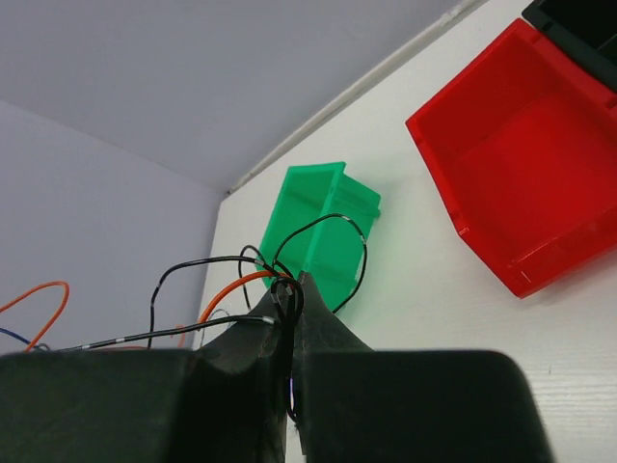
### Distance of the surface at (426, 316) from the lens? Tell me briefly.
14 in or so.

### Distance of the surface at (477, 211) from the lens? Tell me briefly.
12 in or so.

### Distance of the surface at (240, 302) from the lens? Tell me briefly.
26 in or so.

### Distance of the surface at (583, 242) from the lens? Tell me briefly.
10 in or so.

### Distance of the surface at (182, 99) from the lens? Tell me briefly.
27 in or so.

